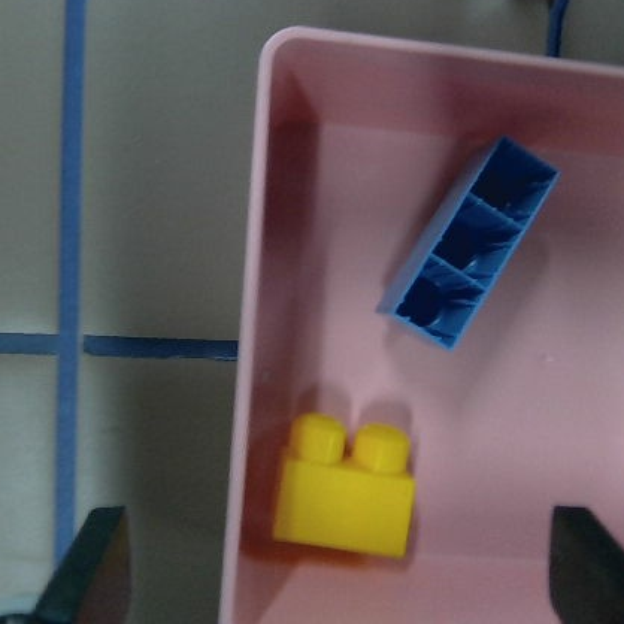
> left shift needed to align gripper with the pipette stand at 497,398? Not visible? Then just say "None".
None
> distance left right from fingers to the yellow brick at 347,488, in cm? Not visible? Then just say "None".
1.3cm to the right
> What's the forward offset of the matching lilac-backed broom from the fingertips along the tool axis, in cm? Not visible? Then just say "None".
None
